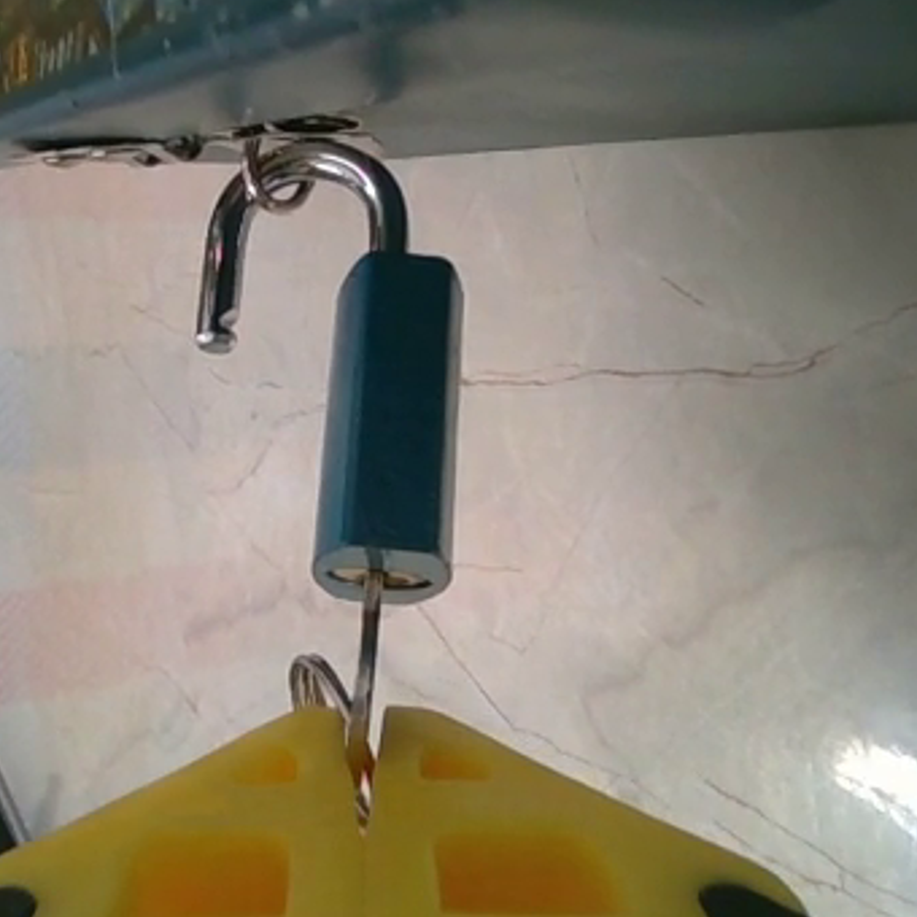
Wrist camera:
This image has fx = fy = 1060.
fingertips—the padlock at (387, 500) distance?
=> ~2.5 cm
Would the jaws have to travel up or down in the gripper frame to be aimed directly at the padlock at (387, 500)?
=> up
